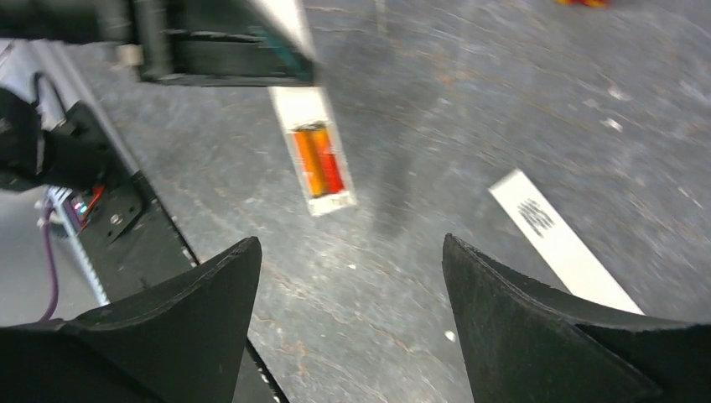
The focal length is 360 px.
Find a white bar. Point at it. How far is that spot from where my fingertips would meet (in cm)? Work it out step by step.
Where the fingertips would meet: pixel (350, 244), depth ≈ 14.9 cm
White bar: pixel (581, 272), depth ≈ 26.2 cm
Ahead = object depth − fingertip depth = 26.2 − 14.9 = 11.3 cm
Right of the fingertips ≈ 16.7 cm
Down from the fingertips ≈ 3.4 cm
Straight-line distance = √(ahead² + right² + down²) = √(11.3² + 16.7² + 3.4²) = 20.4 cm
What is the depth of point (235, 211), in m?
0.373
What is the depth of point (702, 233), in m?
0.244
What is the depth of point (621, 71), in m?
0.275
